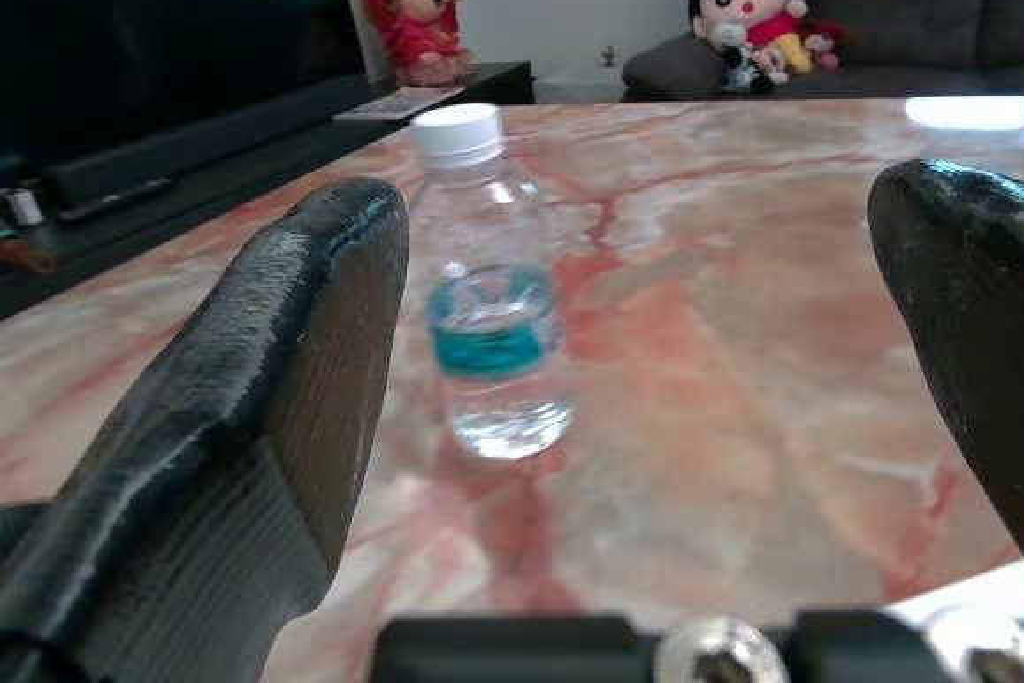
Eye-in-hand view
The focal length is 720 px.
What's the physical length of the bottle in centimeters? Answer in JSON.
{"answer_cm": 13.7}
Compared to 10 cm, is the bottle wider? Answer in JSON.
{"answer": false}
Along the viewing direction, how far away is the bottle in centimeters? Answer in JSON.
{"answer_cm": 25.0}
